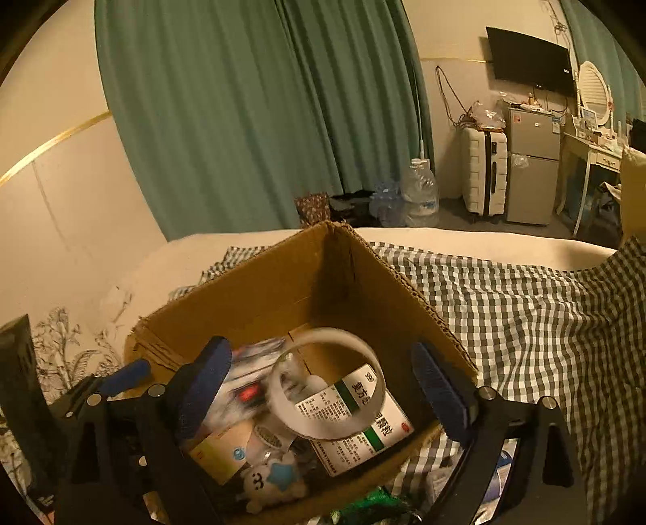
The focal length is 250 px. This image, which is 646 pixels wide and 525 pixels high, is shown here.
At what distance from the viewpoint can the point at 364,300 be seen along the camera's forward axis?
0.301m

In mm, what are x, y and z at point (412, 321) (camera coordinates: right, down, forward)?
(76, 42, 199)

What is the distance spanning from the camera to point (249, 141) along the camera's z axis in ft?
3.853

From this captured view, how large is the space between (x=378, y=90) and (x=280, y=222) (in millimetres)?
1280

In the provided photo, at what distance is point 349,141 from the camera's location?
1.861m

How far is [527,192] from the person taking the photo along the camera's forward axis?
1139mm

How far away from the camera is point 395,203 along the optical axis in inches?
59.24

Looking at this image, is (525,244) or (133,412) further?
(525,244)

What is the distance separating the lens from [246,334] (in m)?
0.303

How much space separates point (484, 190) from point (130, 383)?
176.3 cm

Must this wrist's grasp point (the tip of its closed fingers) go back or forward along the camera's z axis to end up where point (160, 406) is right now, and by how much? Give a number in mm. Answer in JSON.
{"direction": "back", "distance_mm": 68}

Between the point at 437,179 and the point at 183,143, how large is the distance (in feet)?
5.827

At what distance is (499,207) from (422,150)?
74.4 cm

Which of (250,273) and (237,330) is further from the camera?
(237,330)

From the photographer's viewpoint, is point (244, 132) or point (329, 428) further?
point (244, 132)

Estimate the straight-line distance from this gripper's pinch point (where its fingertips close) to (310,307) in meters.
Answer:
0.204

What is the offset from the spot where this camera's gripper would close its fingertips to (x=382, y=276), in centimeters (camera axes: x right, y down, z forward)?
(5.4, -3.3, 9.5)

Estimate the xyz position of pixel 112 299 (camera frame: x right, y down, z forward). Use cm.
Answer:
(-64.3, 8.3, 55.5)

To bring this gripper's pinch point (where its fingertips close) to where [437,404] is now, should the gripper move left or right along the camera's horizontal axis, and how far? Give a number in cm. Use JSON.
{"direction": "right", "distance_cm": 4.2}

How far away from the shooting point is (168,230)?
2.657 ft

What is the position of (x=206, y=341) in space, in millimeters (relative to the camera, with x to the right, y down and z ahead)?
(-144, 86, 277)

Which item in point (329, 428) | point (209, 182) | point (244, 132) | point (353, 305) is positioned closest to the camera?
point (329, 428)

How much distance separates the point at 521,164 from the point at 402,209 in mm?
875

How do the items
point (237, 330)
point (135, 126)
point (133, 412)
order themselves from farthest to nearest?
point (135, 126), point (237, 330), point (133, 412)

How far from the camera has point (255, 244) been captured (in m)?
0.597

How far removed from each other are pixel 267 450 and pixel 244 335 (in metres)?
0.148

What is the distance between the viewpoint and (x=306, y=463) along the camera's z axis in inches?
7.17
